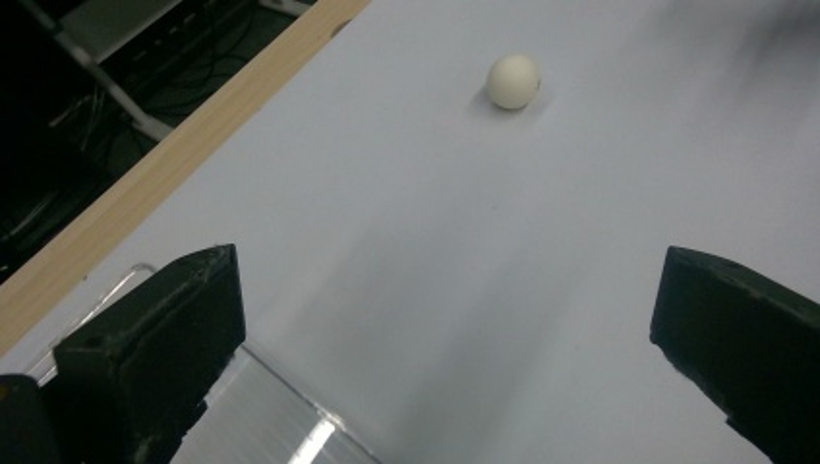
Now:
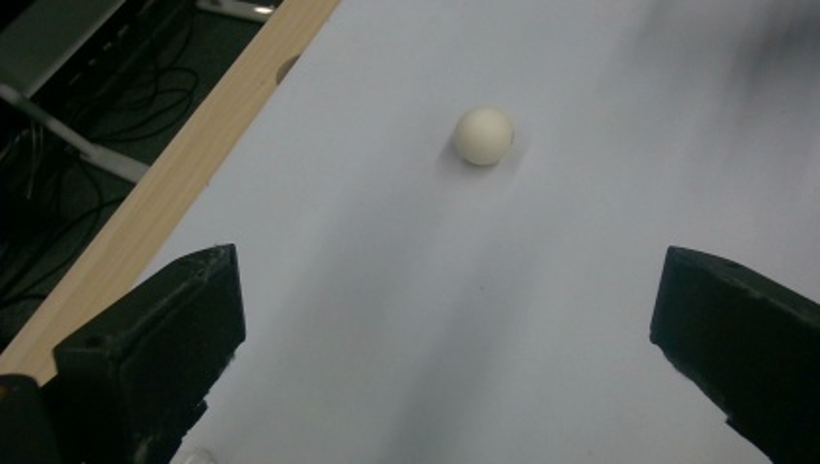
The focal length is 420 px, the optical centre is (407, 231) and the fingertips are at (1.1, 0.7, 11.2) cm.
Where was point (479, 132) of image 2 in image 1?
[509, 77]
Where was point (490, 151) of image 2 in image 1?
[518, 96]
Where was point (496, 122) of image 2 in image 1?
[525, 68]
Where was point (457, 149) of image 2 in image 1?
[488, 94]
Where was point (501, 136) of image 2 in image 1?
[529, 81]
